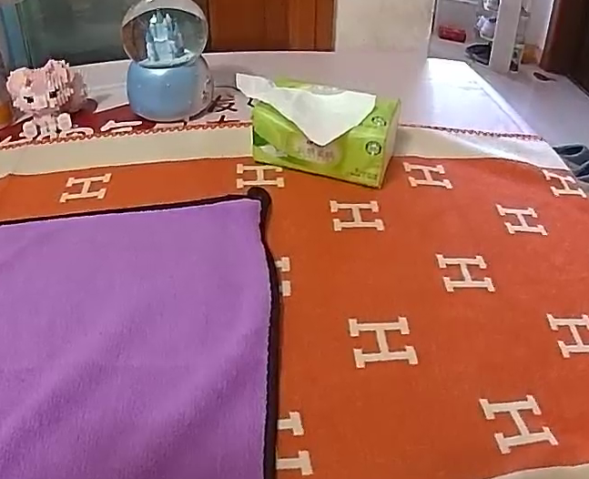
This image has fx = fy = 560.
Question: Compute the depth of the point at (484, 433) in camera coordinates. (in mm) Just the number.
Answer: 344

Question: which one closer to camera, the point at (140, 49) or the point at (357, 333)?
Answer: point at (357, 333)

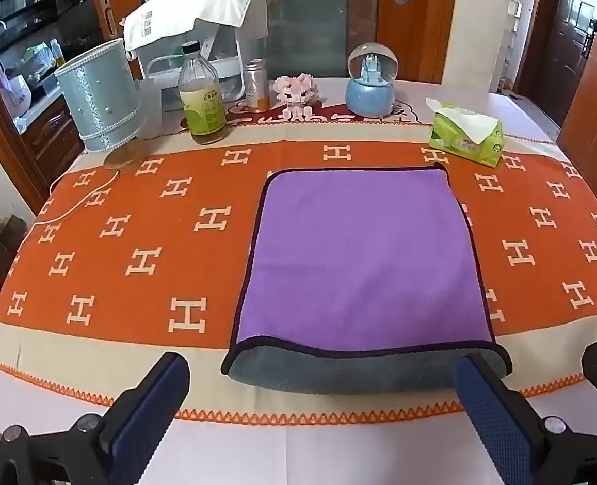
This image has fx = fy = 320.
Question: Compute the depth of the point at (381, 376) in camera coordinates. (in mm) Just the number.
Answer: 275

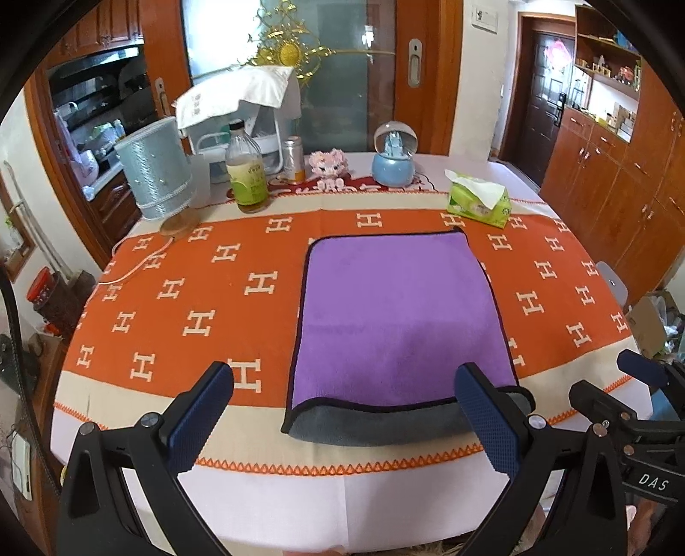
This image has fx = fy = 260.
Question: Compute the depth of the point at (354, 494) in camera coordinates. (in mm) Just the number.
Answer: 211

